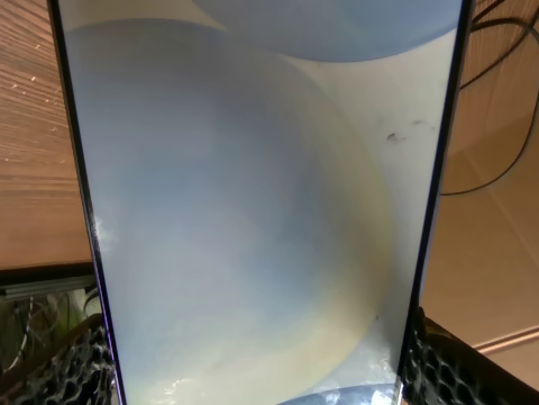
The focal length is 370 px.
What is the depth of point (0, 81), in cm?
19.1
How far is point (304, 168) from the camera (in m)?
0.077
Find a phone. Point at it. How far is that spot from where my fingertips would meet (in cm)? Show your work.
Where the fingertips would meet: at (261, 332), depth ≈ 9.5 cm
Phone: at (259, 110), depth ≈ 7.2 cm
Forward = object depth − fingertip depth = 7.2 − 9.5 = -2.3 cm
Right of the fingertips ≈ 0.0 cm
Down from the fingertips ≈ -5.2 cm
Distance = √(forward² + right² + down²) = √((-2.3)² + 0.0² + (-5.2)²) = 5.7 cm
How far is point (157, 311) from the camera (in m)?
0.085
